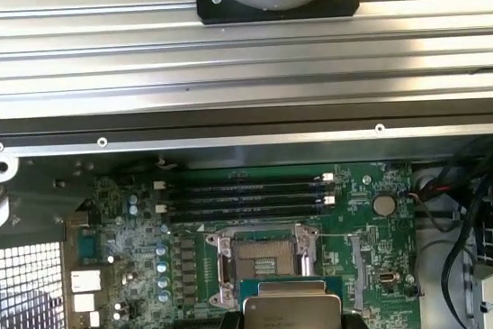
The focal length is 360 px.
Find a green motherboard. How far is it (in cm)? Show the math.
Location: (163, 223)
Edge pixels: (81, 265), (414, 257)
Size in the image = sqrt((414 - 81)**2 + (265 - 257)**2) = 333 px
Physical size ~ 30.6 cm
Depth = focal length * physical size / size in the image = 360 * 30.6 / 333 = 33.1 cm
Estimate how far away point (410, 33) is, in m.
0.359
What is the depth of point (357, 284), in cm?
33.3
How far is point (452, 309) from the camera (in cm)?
29.8
